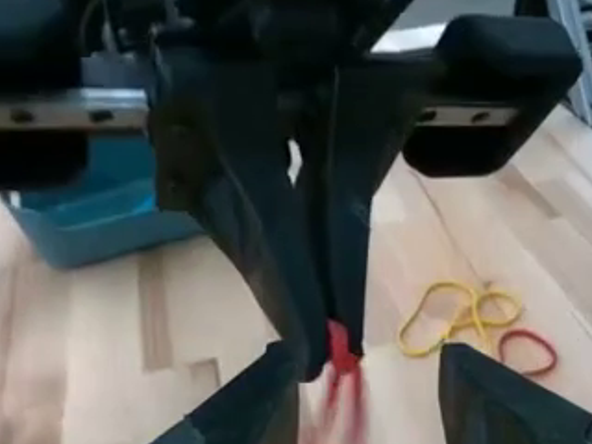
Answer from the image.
<question>Depth estimate for the point at (241,217), please.</question>
<answer>Approx. 164 millimetres.</answer>
<question>Give me the range from the camera to the point at (276,148).</question>
<answer>Approx. 155 millimetres.</answer>
<question>Which is further into the scene, the point at (348,322) or the point at (228,23)?</question>
<answer>The point at (228,23).</answer>
